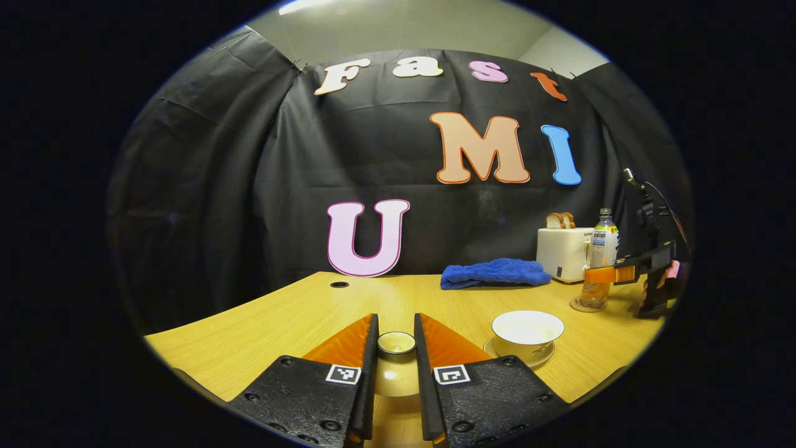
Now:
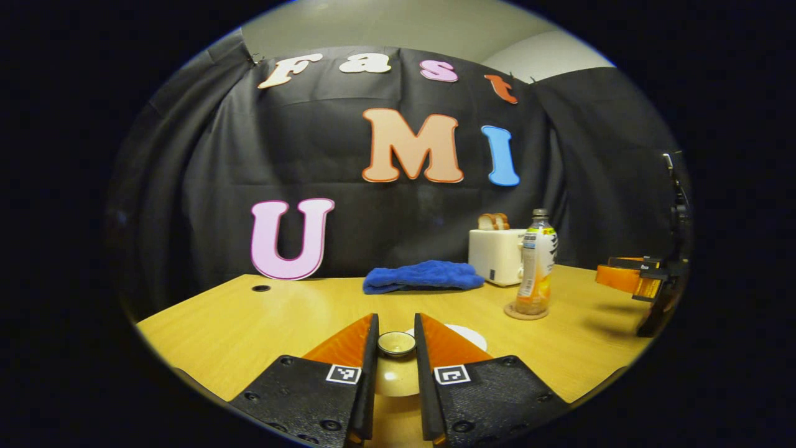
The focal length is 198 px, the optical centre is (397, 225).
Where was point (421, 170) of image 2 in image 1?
[491, 171]
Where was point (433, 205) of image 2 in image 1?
[502, 205]
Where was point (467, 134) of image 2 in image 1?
[529, 135]
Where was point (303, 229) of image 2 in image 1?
[380, 229]
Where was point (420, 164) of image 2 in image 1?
[489, 165]
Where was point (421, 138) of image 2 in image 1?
[488, 140]
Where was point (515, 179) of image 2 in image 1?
[577, 178]
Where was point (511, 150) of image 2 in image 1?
[571, 149]
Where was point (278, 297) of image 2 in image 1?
[356, 292]
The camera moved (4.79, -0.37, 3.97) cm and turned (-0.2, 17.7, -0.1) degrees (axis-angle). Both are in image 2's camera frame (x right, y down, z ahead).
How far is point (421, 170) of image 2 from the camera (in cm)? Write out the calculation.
Match in image 1: (491, 171)
Lens distortion: too large to triangulate
Estimated depth ~ 72.3 cm
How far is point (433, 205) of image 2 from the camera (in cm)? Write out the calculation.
Match in image 1: (502, 205)
Lens distortion: too large to triangulate
Estimated depth ~ 74.4 cm
